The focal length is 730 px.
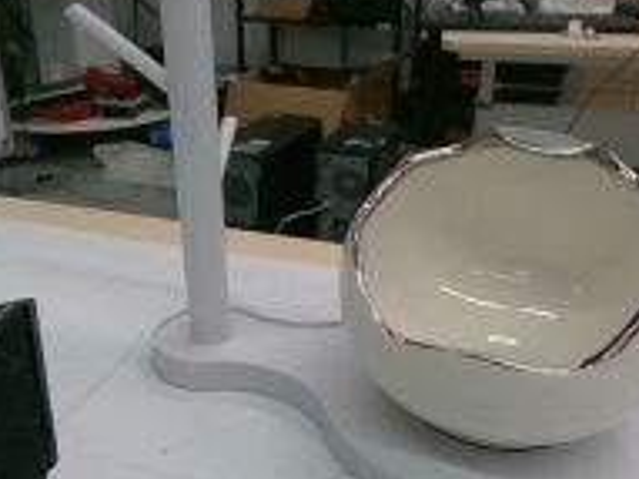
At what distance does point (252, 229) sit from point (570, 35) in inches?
31.78

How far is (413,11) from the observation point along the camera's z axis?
306.0cm

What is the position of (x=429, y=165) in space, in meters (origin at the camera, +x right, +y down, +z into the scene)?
(0.047, -0.031, 0.316)

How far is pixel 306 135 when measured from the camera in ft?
6.177

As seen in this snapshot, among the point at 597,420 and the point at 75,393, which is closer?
the point at 597,420

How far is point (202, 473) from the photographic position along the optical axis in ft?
0.937

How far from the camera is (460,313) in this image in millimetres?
323

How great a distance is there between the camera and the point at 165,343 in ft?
1.147

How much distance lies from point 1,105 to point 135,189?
59.1 cm

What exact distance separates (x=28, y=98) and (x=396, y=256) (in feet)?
9.330

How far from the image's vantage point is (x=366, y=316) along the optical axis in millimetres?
263

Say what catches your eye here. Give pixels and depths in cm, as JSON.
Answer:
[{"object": "white egg-shaped ceramic bowl", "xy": [516, 299], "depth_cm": 32.4}]

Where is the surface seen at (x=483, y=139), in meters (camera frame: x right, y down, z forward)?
(0.070, -0.043, 0.317)

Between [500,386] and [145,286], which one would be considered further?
[145,286]

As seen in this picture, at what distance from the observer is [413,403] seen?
26.3cm

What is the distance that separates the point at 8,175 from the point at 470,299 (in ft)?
8.709

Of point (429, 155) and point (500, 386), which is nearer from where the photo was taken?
point (500, 386)

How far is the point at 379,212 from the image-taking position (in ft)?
1.014
